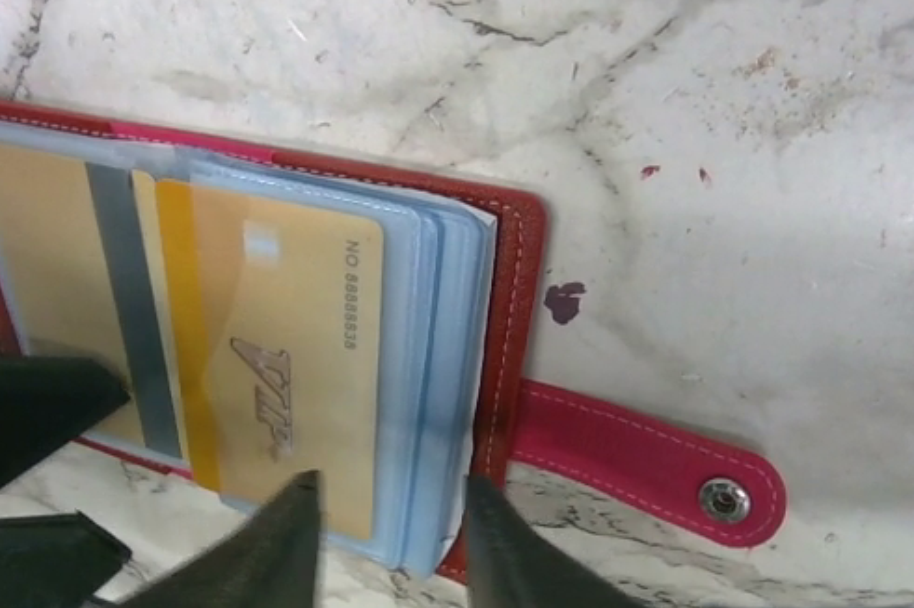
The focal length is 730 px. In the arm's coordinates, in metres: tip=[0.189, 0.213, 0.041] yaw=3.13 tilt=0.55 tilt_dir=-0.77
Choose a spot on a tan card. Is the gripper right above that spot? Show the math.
Tan card: at (274, 279)
Spot straight below the gripper: (434, 440)
Offset right in the image ~ -0.035 m
Offset up in the image ~ 0.035 m
Image right, in the arm's axes = (cos(yaw), sin(yaw)) = (cos(3.13), sin(3.13)) = (-1.000, 0.012)
Image up, in the arm's axes = (-sin(yaw), cos(yaw)) = (-0.012, -1.000)
Move = offset right * image right + offset up * image up = -0.035 * (-1.000, 0.012) + 0.035 * (-0.012, -1.000) = (0.035, -0.035) m
New position = tip + move = (0.189, 0.213) + (0.035, -0.035) = (0.224, 0.178) m
Distance to move = sqrt(0.035**2 + (-0.035)**2) = 0.049 m
Lined up (within 0.02 m)? 0.049 >= 0.02, so no
